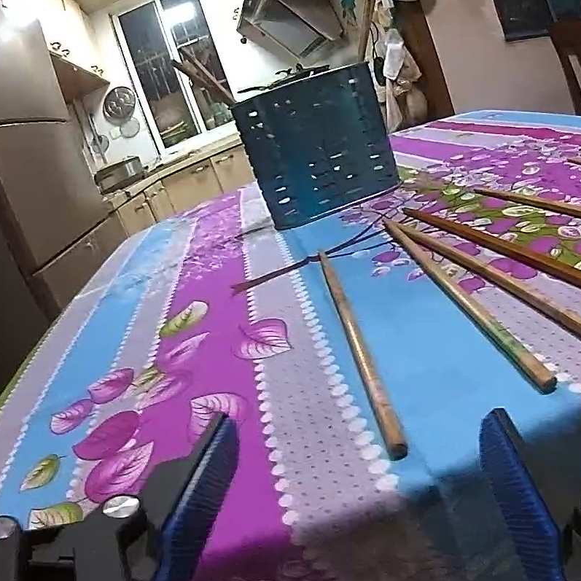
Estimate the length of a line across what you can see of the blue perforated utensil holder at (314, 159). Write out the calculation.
Real size ≈ 14.5 cm
Opposite edges: (252, 167), (383, 120)
Size in pixels = √((383 - 252)² + (167 - 120)²) = 139 px
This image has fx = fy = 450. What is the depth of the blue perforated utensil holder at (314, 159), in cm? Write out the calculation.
Depth = focal length · real size / size in pixels = 450 · 14.5 / 139 = 46.9 cm
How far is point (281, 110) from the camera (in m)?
0.412
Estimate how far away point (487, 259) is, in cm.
26.9
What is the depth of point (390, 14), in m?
1.505
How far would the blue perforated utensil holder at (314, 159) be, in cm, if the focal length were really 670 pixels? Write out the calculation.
Depth = focal length · real size / size in pixels = 670 · 14.5 / 139 = 69.9 cm
